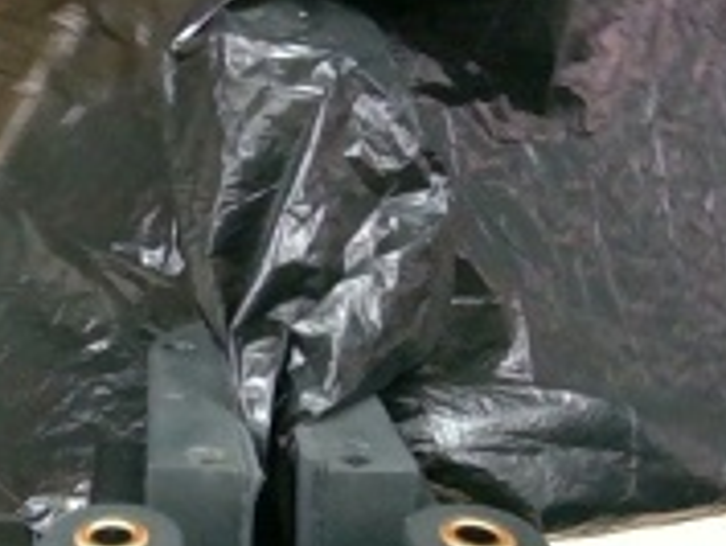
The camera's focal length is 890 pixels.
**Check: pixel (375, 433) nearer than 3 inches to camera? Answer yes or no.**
no

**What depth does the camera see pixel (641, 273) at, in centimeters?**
approximately 15.9 centimeters

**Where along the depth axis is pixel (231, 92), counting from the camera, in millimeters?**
approximately 127 millimeters

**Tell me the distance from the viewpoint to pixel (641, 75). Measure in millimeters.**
approximately 176 millimeters

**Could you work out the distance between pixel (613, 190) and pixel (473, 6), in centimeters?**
approximately 3.9 centimeters

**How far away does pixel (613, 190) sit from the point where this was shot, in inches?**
approximately 6.5 inches

